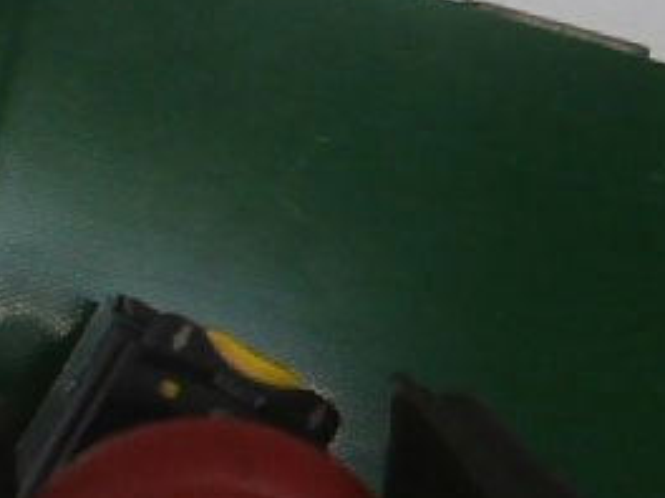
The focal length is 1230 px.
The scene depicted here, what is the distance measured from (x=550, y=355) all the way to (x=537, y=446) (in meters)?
0.015

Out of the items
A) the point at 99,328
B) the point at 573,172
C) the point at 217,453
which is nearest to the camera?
the point at 217,453

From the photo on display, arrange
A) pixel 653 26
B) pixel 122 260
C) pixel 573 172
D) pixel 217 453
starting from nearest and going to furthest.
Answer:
pixel 217 453 < pixel 122 260 < pixel 573 172 < pixel 653 26

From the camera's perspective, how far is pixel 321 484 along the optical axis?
11.2 cm

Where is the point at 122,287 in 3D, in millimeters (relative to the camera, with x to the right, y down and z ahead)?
(-32, 6, 189)

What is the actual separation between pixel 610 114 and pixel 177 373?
4.04 inches

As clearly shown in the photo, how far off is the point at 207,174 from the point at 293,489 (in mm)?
92

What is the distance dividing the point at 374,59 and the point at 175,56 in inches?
1.30

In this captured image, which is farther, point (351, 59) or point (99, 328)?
point (351, 59)

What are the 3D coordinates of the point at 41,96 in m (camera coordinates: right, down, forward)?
(-0.045, -0.024, 0.188)

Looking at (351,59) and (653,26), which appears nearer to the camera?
(351,59)

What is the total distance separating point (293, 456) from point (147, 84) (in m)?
0.096

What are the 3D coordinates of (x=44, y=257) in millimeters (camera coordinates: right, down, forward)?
(-44, 1, 186)

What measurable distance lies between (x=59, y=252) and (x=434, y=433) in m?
0.089

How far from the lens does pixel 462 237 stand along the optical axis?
0.205 m

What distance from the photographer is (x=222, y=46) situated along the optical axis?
0.197 metres

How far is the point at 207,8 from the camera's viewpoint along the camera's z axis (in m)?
0.197

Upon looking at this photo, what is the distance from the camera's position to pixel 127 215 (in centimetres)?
19.1

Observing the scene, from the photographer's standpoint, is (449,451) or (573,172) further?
(573,172)

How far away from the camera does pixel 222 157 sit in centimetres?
19.6

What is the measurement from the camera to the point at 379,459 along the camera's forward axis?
19.8 cm

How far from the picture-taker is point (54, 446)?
14.7cm

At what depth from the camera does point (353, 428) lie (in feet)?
0.648
